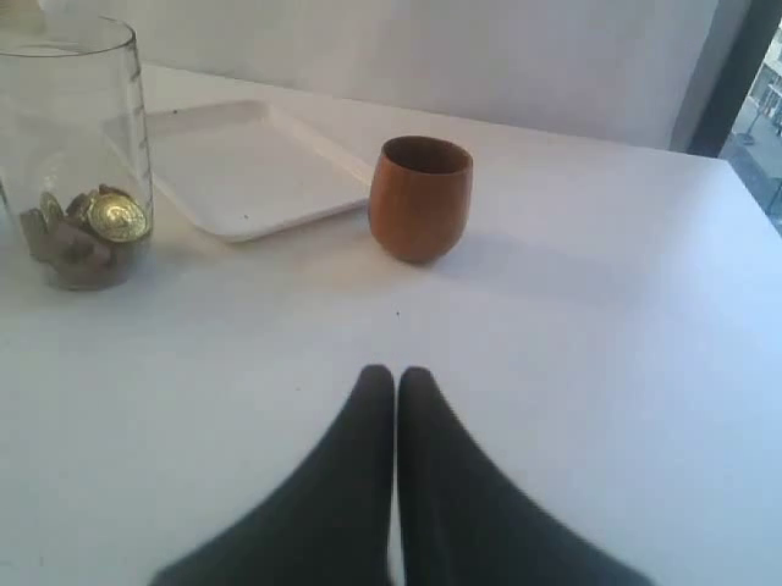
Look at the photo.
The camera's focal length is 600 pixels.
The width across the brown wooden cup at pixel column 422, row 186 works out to 3 inches.
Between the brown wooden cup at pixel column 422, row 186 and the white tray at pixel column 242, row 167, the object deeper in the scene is the white tray.
